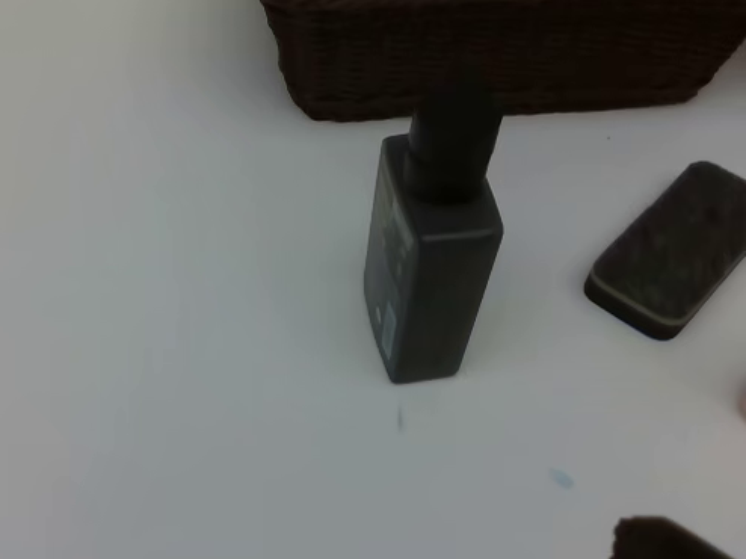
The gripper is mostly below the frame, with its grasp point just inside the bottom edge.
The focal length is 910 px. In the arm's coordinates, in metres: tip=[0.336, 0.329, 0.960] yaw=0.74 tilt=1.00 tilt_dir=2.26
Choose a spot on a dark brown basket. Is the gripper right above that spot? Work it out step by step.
Dark brown basket: at (562, 35)
Going straight down, the gripper lands: below the image
Gap right in the image ≈ 0.161 m
Gap up in the image ≈ 0.338 m
Image right, in the arm's axes = (cos(yaw), sin(yaw)) = (cos(0.74), sin(0.74)) = (0.738, 0.674)
Image up, in the arm's axes = (-sin(yaw), cos(yaw)) = (-0.674, 0.738)
Move = gap right * image right + gap up * image up = 0.161 * (0.738, 0.674) + 0.338 * (-0.674, 0.738) = (-0.109, 0.358) m
Goal = tip + move = (0.336, 0.329) + (-0.109, 0.358) = (0.227, 0.687) m
Length of the move = sqrt((-0.109)^2 + 0.358^2) = 0.374 m
Lined up (within 0.02 m)? 0.374 >= 0.02, so no
